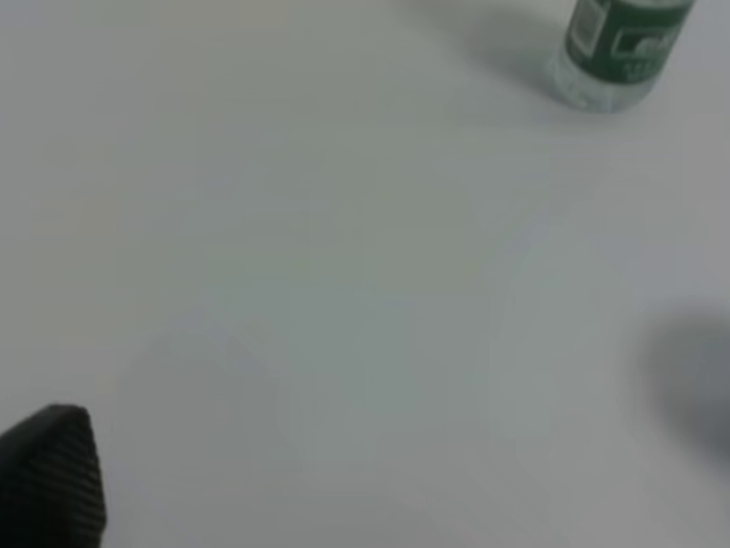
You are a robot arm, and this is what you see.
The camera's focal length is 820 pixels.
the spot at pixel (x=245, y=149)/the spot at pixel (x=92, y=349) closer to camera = spot at pixel (x=92, y=349)
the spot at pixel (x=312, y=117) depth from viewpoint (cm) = 45
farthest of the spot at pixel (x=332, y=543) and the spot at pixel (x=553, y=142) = spot at pixel (x=553, y=142)
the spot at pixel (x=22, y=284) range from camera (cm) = 38
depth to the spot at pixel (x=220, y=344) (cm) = 37
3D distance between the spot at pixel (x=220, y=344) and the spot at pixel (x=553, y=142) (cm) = 22
